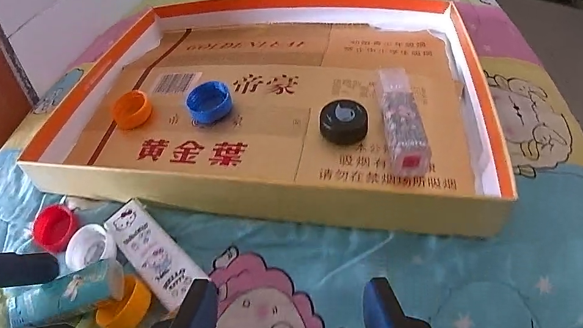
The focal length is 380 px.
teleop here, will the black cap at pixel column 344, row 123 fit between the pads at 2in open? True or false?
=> True
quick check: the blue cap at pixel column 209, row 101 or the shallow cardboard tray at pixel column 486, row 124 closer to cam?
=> The shallow cardboard tray is closest.
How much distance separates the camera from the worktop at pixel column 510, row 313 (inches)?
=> About 5.7in.
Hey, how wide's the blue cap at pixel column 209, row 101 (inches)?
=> 1.2in wide.
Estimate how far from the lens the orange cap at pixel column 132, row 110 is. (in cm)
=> Around 26.2cm.
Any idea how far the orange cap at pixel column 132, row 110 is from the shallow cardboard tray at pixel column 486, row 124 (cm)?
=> Somewhere around 24.4cm.
